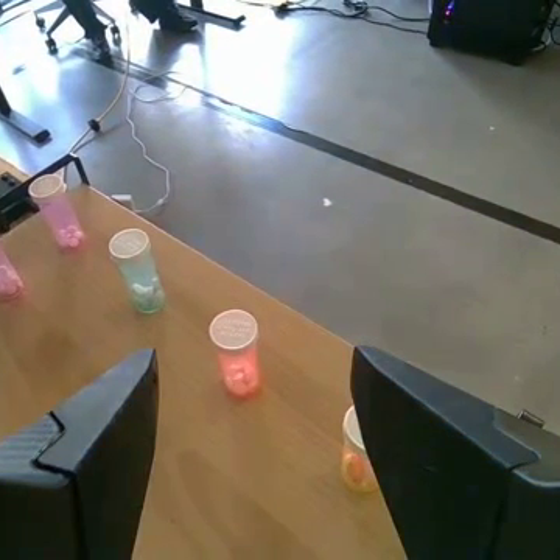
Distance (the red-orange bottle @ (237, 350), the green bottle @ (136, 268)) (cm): 10
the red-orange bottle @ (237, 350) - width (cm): 2
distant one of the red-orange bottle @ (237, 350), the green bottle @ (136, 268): green bottle
